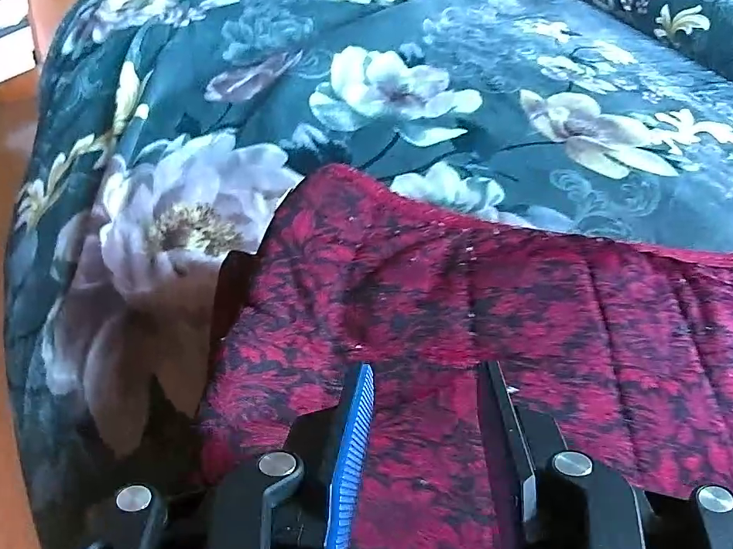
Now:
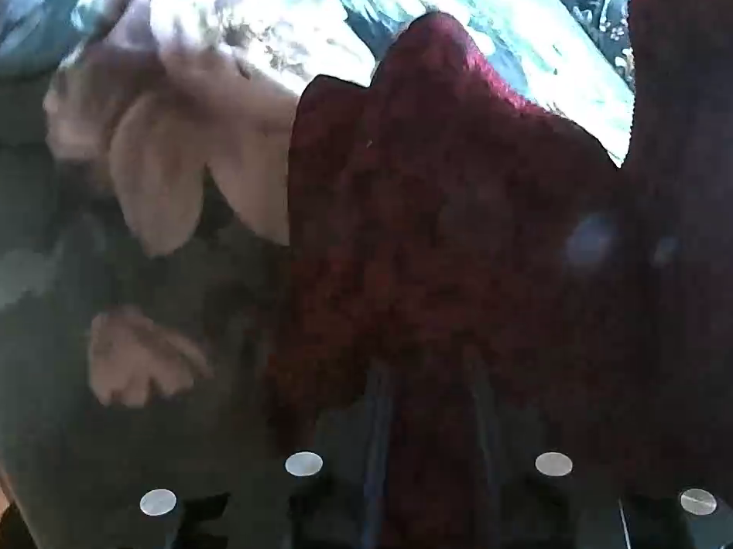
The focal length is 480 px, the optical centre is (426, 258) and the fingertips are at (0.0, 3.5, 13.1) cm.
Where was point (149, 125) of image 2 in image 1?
[111, 348]
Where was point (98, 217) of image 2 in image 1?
[82, 436]
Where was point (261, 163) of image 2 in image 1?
[194, 353]
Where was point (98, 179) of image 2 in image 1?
[80, 406]
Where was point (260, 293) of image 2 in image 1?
[197, 474]
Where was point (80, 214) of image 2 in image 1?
[71, 436]
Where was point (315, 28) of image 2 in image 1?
[253, 189]
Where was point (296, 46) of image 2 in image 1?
[235, 217]
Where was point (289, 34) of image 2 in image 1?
[228, 207]
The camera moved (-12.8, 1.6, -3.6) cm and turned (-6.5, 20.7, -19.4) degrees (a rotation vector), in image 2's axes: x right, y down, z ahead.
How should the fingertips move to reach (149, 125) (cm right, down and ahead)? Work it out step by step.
Match in image 1: (111, 348)
Lens distortion: too large to triangulate
Depth by eye ≈ 18.3 cm
Right of the camera ≈ -12.4 cm
Down from the camera ≈ -6.0 cm
Offset = (right, down, depth) - fingertips = (-12.4, -6.0, 18.3) - (0.0, 3.5, 13.1) = (-12.4, -9.5, 5.2) cm
Would closing now pinch that exact spot? no
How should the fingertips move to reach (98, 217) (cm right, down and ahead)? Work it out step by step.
Match in image 1: (82, 436)
Lens distortion: too large to triangulate
Depth by eye ≈ 15.2 cm
Right of the camera ≈ -12.6 cm
Down from the camera ≈ -1.6 cm
Offset = (right, down, depth) - fingertips = (-12.6, -1.6, 15.2) - (0.0, 3.5, 13.1) = (-12.6, -5.1, 2.1) cm
Would closing now pinch that exact spot? no
